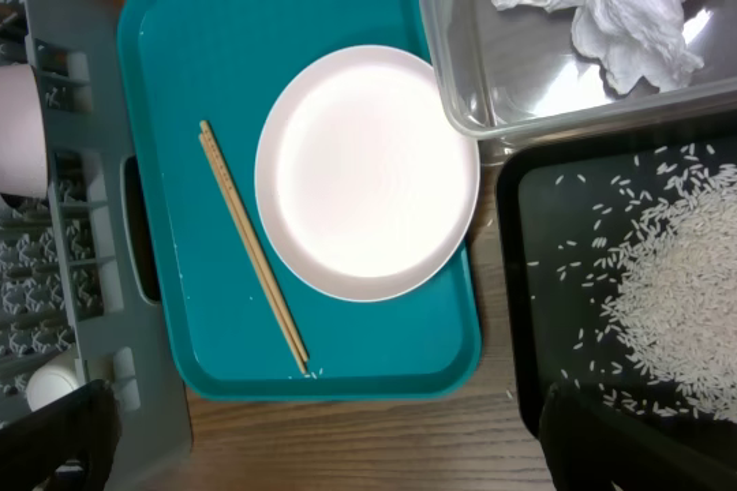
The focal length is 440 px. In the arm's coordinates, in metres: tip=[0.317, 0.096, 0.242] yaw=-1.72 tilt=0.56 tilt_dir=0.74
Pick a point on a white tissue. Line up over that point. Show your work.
White tissue: pixel (627, 32)
Going straight down, the gripper lands at: (481, 265)
Offset right in the picture ≈ 0.075 m
Offset up in the picture ≈ 0.133 m
Picture right, in the arm's axes = (cos(yaw), sin(yaw)) = (cos(-1.72), sin(-1.72)) = (-0.149, -0.989)
Picture up, in the arm's axes = (-sin(yaw), cos(yaw)) = (0.989, -0.149)
Move = offset right * picture right + offset up * picture up = 0.075 * (-0.149, -0.989) + 0.133 * (0.989, -0.149) = (0.120, -0.094) m
Goal = tip + move = (0.317, 0.096) + (0.120, -0.094) = (0.437, 0.002) m
Length of the move = sqrt(0.120^2 + (-0.094)^2) = 0.152 m
Lined up to begin with (within 0.02 m)? 0.152 >= 0.02, so no
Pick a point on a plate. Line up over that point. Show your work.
Plate: pixel (369, 168)
Going straight down, the gripper lands at: (481, 265)
Offset right in the picture ≈ -0.086 m
Offset up in the picture ≈ 0.071 m
Picture right, in the arm's axes = (cos(yaw), sin(yaw)) = (cos(-1.72), sin(-1.72)) = (-0.149, -0.989)
Picture up, in the arm's axes = (-sin(yaw), cos(yaw)) = (0.989, -0.149)
Move = offset right * picture right + offset up * picture up = -0.086 * (-0.149, -0.989) + 0.071 * (0.989, -0.149) = (0.083, 0.074) m
Goal = tip + move = (0.317, 0.096) + (0.083, 0.074) = (0.400, 0.170) m
Length of the move = sqrt(0.083^2 + 0.074^2) = 0.111 m
Lined up to begin with (within 0.02 m)? 0.111 >= 0.02, so no
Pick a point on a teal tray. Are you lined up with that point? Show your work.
Teal tray: pixel (214, 53)
Going straight down, the gripper lands at: (481, 265)
Offset right in the picture ≈ -0.241 m
Offset up in the picture ≈ 0.182 m
Picture right, in the arm's axes = (cos(yaw), sin(yaw)) = (cos(-1.72), sin(-1.72)) = (-0.149, -0.989)
Picture up, in the arm's axes = (-sin(yaw), cos(yaw)) = (0.989, -0.149)
Move = offset right * picture right + offset up * picture up = -0.241 * (-0.149, -0.989) + 0.182 * (0.989, -0.149) = (0.216, 0.211) m
Goal = tip + move = (0.317, 0.096) + (0.216, 0.211) = (0.533, 0.307) m
Length of the move = sqrt(0.216^2 + 0.211^2) = 0.302 m
Lined up (within 0.02 m)? 0.302 >= 0.02, so no
